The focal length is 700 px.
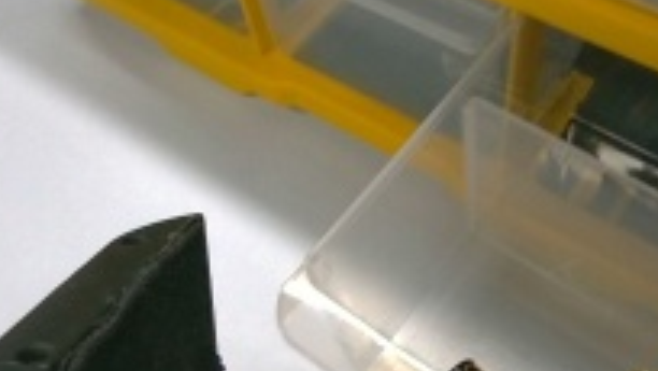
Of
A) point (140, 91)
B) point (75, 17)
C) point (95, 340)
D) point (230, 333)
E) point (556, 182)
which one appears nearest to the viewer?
point (95, 340)

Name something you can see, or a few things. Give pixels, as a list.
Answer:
- pulled-out clear drawer (549, 350)

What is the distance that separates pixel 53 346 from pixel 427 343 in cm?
19.4

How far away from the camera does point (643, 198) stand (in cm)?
17.0

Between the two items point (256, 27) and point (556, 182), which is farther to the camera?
point (256, 27)

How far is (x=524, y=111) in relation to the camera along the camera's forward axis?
0.773ft

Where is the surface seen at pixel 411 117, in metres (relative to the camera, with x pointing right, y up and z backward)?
(0.033, 0.027, -0.278)

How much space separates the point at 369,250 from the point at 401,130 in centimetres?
9.9

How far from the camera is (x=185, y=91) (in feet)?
1.122

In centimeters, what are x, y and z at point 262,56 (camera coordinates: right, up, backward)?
(-2.7, 5.6, -31.2)

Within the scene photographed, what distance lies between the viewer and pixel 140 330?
80mm

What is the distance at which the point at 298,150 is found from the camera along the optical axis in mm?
311

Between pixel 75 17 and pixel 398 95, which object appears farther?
pixel 75 17

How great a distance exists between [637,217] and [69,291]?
14.7 cm

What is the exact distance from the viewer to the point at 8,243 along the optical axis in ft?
1.009

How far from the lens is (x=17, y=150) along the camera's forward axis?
0.337 meters

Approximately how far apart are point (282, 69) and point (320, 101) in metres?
0.024

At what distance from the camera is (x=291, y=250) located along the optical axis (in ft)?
0.925
